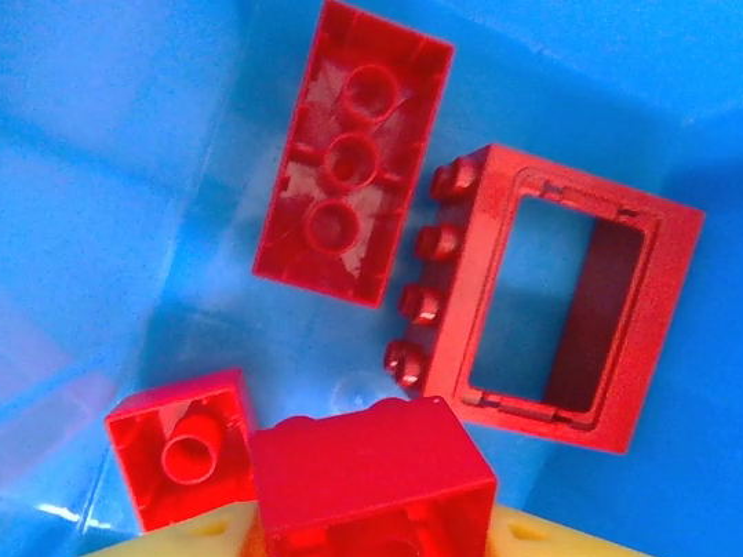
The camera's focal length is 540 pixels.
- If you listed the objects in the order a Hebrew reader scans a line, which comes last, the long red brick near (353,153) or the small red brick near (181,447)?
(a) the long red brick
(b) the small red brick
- (b) the small red brick
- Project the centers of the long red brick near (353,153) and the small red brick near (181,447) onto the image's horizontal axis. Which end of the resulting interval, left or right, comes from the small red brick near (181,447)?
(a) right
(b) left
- (b) left
